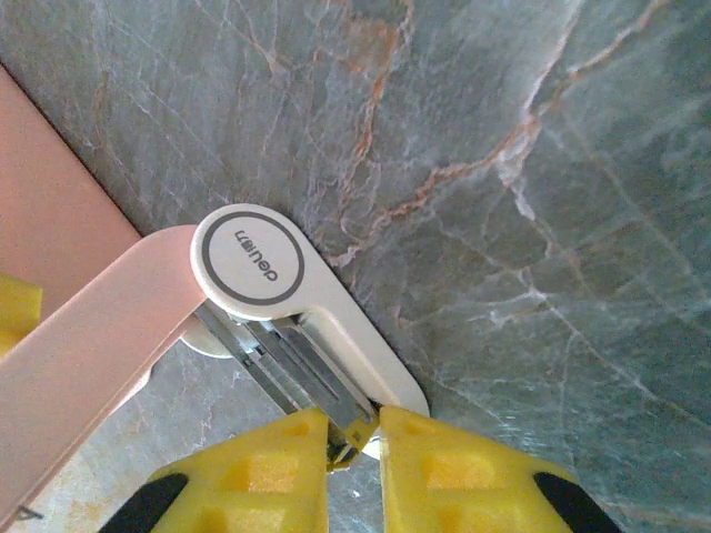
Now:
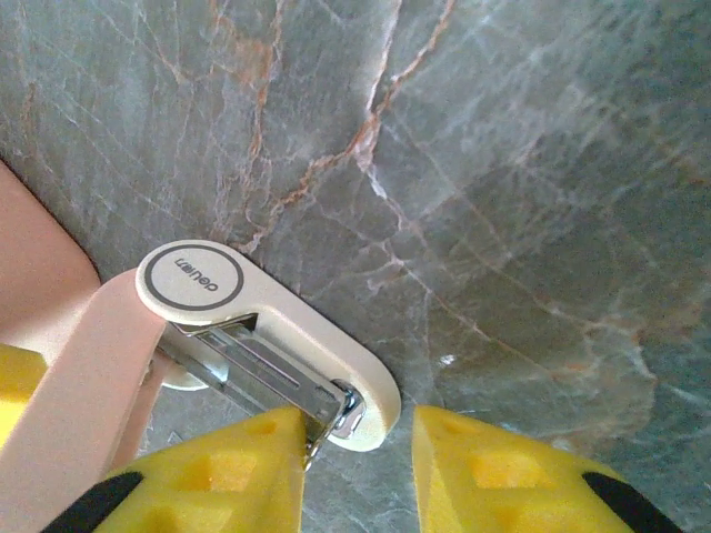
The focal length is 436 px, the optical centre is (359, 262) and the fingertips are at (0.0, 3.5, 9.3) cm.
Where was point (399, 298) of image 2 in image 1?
[532, 336]
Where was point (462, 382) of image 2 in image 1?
[605, 440]
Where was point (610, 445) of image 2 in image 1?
out of view
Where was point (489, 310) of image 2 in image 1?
[662, 365]
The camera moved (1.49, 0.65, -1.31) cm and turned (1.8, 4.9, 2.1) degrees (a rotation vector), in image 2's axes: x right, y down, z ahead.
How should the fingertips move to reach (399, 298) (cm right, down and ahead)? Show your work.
In image 1: (532, 336)
Lens distortion: small
With the camera's turn undone = (532, 336) rotated by (-1.8, -4.9, -2.1) degrees = (494, 342)
Disparity in x = 494 - 399 = 95 px
Pixels from centre = 494 - 359 = 135 px
Depth = (focal length * move right - pixels from centre * move ahead) / disparity = (436 * 1.49 - 135 * (-1.31)) / 95 = (649.64 - (-176.85)) / 95 = 826.49 / 95 = 8.7 cm
Right of the camera = (x - centre x) * depth / focal length = (399 - 359) * 8.7 / 436 = 0.8 cm
Down from the camera = (y - centre y) * depth / focal length = (298 - 262) * 8.7 / 436 = 0.7 cm
Offset = (right, down, depth) - fingertips = (0.8, 0.7, 8.7) - (0.0, 3.5, 9.3) = (0.8, -2.8, -0.6) cm
Between the fingers? no
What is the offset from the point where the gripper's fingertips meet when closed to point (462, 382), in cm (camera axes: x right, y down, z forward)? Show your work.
In image 1: (605, 440)
Lens distortion: small
With the camera's turn undone = (605, 440) rotated by (-1.8, -4.9, -2.1) degrees = (567, 440)
Disparity in x = 567 - 462 = 105 px
Pixels from centre = 567 - 359 = 208 px
Depth = (focal length * move right - pixels from centre * move ahead) / disparity = (436 * 1.49 - 208 * (-1.31)) / 105 = (649.64 - (-272.48)) / 105 = 922.12 / 105 = 8.8 cm
Right of the camera = (x - centre x) * depth / focal length = (462 - 359) * 8.8 / 436 = 2.1 cm
Down from the camera = (y - centre y) * depth / focal length = (382 - 262) * 8.8 / 436 = 2.4 cm
Offset = (right, down, depth) - fingertips = (2.1, 2.4, 8.8) - (0.0, 3.5, 9.3) = (2.1, -1.1, -0.5) cm
Between the fingers? maybe
